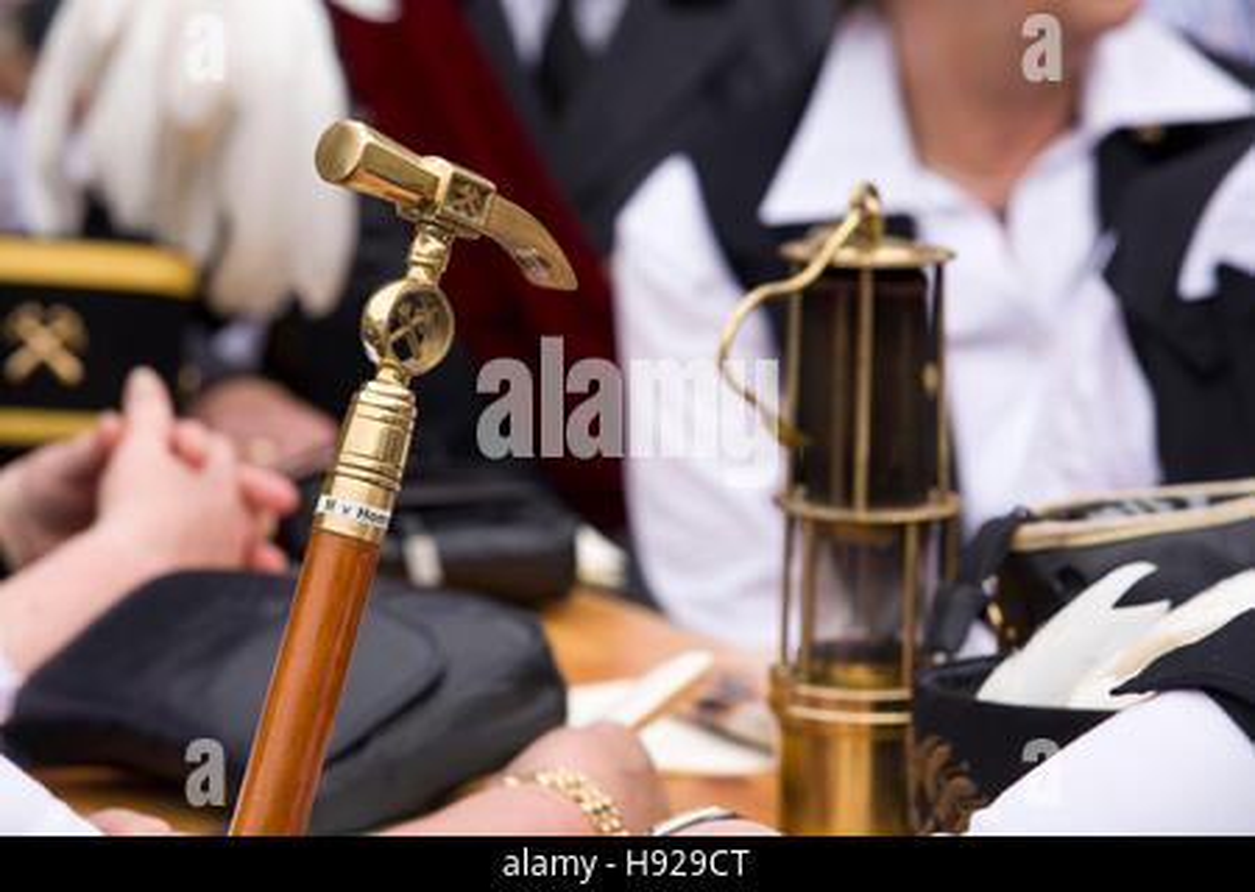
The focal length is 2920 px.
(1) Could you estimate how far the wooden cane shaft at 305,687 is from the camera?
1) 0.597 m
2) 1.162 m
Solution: 2
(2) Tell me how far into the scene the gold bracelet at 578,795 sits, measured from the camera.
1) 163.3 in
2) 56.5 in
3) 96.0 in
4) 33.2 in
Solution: 2
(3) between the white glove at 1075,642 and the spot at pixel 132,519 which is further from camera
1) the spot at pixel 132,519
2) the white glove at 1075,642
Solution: 1
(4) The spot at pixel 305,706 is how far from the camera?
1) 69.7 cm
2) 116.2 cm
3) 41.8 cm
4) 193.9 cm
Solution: 2
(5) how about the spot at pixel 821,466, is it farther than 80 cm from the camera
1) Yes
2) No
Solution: 1
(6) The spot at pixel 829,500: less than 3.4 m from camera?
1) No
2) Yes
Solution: 2
